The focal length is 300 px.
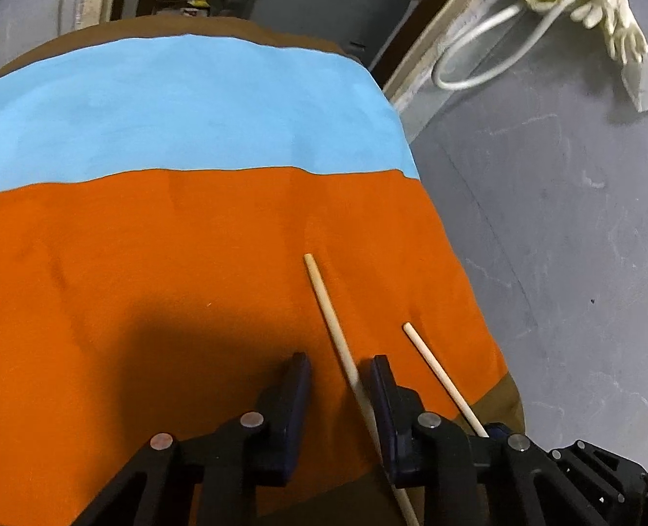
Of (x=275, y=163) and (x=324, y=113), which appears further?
(x=324, y=113)

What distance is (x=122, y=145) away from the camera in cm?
12.1

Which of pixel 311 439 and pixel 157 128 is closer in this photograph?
pixel 311 439

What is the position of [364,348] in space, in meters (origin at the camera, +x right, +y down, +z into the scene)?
(0.018, 0.038, 0.129)

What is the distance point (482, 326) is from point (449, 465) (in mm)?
148

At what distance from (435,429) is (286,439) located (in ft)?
0.137

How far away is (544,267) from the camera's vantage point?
19.73 inches

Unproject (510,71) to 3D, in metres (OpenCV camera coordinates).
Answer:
(0.419, -0.458, 0.489)

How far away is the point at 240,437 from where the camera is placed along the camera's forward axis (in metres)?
0.066

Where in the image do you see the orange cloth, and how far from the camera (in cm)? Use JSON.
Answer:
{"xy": [149, 265], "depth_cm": 10.5}

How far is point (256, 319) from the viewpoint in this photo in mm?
115

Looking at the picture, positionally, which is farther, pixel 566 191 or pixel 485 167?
pixel 485 167

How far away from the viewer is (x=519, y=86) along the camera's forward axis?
18.99 inches

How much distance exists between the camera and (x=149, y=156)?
0.125 meters

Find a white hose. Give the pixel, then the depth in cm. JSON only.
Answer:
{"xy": [513, 61], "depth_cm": 44.5}

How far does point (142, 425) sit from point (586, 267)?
664 mm

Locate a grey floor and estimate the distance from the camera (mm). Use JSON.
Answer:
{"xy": [588, 241], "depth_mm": 408}

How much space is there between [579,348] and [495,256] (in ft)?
0.949

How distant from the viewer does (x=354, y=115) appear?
8.17 inches

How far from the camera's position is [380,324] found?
14.0 cm
